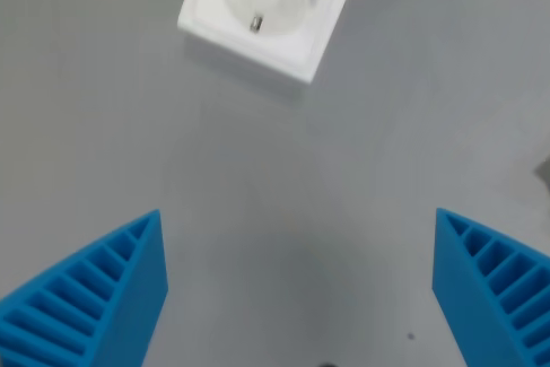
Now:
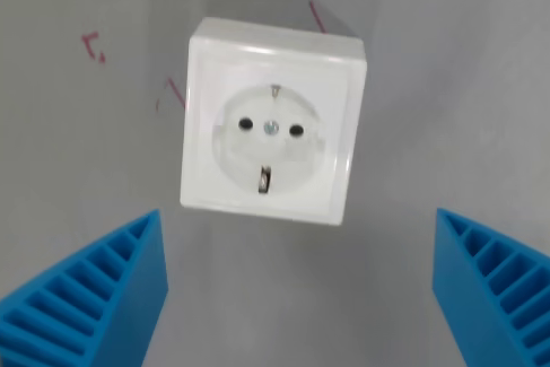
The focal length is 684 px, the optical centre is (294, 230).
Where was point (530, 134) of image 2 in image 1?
[482, 62]
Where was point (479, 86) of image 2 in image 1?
[451, 6]
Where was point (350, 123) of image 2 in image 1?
out of view
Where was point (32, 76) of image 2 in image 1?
out of view
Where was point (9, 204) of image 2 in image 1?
[9, 2]
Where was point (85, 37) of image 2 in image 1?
out of view
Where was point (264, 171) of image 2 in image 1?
[258, 16]
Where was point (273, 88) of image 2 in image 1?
out of view
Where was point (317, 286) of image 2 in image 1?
[270, 155]
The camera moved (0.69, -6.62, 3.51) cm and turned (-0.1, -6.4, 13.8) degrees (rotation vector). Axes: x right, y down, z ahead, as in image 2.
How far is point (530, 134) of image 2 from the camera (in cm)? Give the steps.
In image 1: (482, 62)
Lens distortion: small
Corrected for the turn = (482, 62) rotated by (0.1, 6.4, -13.8) degrees = (518, 4)
Parallax in y = 4 - 134 = -130 px
Pixels from centre = 4 - 230 = -226 px
Depth = (focal length * move down - pixels from centre * move ahead) / parallax = (684 * (-6.62) - (-226) * 3.51) / (-130) = (-4528.08 - (-793.26)) / (-130) = -3734.82 / (-130) = 28.7 cm
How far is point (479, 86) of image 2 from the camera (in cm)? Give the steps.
In image 1: (451, 6)
Lens distortion: small
Corrected for the turn = (451, 6) rotated by (0.1, 6.4, -13.8) degrees = (472, -43)
Parallax in y = -43 - 86 = -129 px
Pixels from centre = -43 - 230 = -273 px
Depth = (focal length * move down - pixels from centre * move ahead) / parallax = (684 * (-6.62) - (-273) * 3.51) / (-129) = (-4528.08 - (-958.23)) / (-129) = -3569.85 / (-129) = 27.7 cm
